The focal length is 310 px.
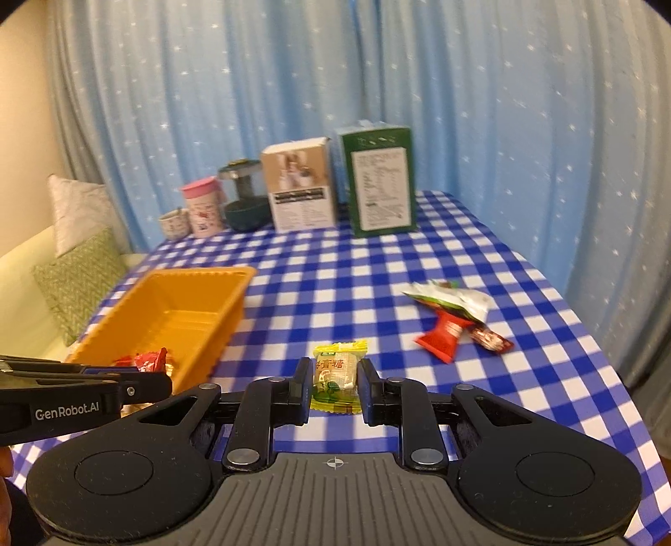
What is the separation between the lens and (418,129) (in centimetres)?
72.5

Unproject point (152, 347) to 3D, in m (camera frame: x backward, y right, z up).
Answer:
(-0.413, -0.275, -0.085)

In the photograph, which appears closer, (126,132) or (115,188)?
(126,132)

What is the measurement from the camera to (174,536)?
33 mm

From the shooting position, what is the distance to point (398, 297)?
43.9 centimetres

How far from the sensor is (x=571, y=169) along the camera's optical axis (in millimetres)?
688

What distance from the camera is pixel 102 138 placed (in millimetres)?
1031

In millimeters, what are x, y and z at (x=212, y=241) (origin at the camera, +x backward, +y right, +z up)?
(-714, -292, 118)

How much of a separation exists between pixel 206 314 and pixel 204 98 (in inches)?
32.00

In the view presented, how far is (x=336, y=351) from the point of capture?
153mm

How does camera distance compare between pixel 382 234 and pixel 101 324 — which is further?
pixel 382 234

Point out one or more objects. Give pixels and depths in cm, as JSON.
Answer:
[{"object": "dark red candy", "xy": [491, 338], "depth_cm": 32.3}, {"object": "red packet", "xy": [443, 336], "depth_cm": 33.6}, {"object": "white-green packet", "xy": [453, 300], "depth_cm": 38.4}, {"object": "yellow-green candy", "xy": [338, 372], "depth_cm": 14.0}]

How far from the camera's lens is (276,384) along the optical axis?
0.095 m

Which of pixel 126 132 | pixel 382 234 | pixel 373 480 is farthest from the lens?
pixel 126 132

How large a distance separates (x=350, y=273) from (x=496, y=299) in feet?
0.753

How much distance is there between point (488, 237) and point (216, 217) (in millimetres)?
634

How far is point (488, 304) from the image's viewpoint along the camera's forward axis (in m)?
0.384

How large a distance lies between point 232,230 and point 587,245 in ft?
3.575
